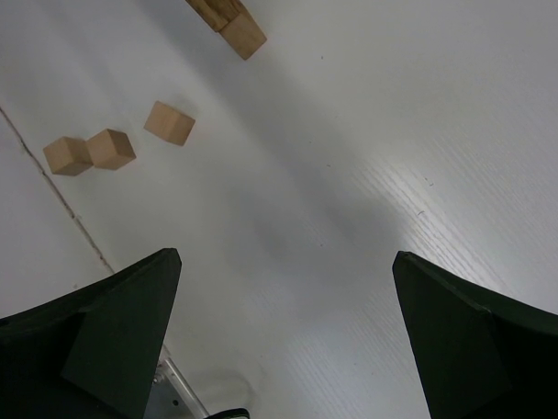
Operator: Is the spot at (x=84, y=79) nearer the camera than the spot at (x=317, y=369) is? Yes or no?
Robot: No
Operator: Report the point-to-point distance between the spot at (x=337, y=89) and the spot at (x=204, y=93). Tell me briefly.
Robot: roughly 133 millimeters
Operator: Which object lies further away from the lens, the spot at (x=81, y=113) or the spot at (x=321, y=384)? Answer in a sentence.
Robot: My answer is the spot at (x=81, y=113).
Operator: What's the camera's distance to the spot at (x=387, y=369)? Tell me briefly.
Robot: Approximately 319 millimeters.
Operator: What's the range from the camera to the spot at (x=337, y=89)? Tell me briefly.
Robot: Approximately 329 millimeters.
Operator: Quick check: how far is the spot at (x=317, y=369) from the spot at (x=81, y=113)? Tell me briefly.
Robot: Best guess: 366 millimeters.
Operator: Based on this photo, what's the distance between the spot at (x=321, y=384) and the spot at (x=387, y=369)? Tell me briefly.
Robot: Somewhere around 63 millimeters.
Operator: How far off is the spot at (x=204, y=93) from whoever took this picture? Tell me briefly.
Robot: Roughly 363 millimeters from the viewpoint.
